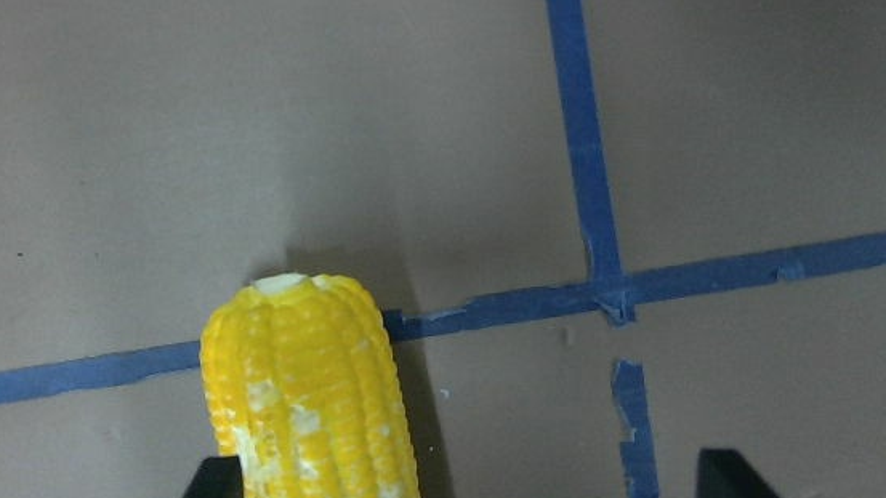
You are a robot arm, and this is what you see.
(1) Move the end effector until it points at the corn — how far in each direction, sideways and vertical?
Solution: 3.8 cm to the left / 1.4 cm up
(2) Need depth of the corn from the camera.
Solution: Approximately 17.7 cm
